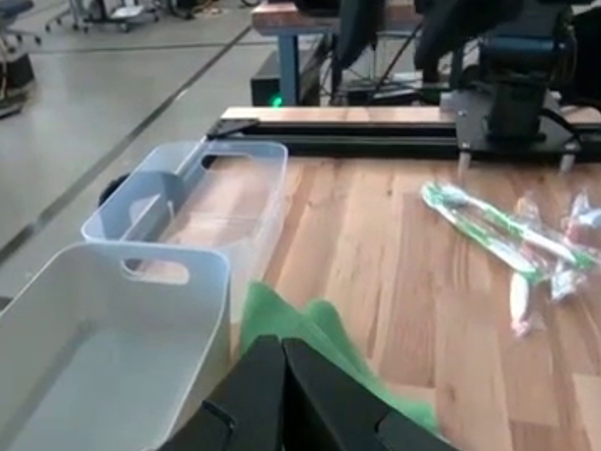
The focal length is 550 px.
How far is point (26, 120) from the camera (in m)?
3.816
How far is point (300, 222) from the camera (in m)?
0.575
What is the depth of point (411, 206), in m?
0.579
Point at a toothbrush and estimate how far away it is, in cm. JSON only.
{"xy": [472, 229], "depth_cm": 52.2}
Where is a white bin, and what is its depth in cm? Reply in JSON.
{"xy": [199, 199], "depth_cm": 63.2}
